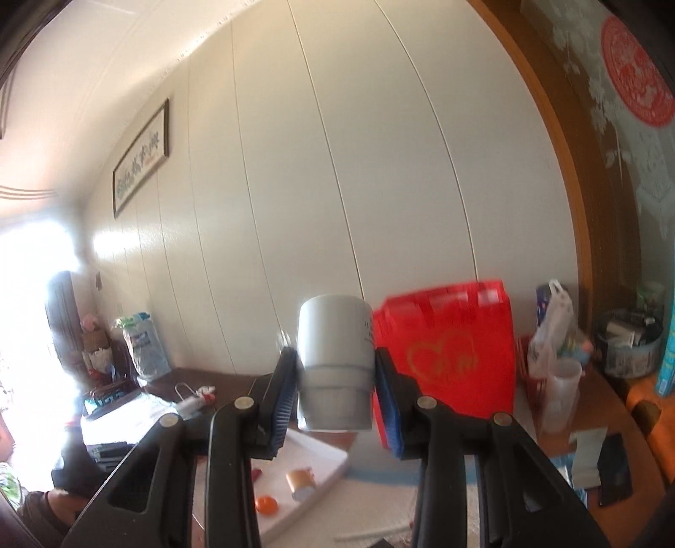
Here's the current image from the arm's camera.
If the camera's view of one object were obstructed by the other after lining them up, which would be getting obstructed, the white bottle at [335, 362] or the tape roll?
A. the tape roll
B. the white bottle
A
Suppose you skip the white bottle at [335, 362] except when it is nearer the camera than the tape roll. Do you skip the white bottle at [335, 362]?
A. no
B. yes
A
